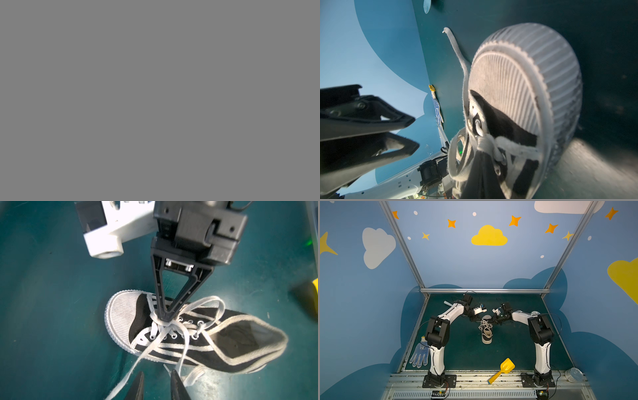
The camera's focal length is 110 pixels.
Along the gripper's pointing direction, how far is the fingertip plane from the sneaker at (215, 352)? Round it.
3 cm.

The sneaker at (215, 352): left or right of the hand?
Right.

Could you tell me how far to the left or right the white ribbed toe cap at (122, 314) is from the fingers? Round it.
5 cm to the left.

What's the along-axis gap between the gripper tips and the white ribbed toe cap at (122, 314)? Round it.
8 cm.

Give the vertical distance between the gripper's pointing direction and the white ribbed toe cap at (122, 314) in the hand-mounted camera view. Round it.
1 cm up.

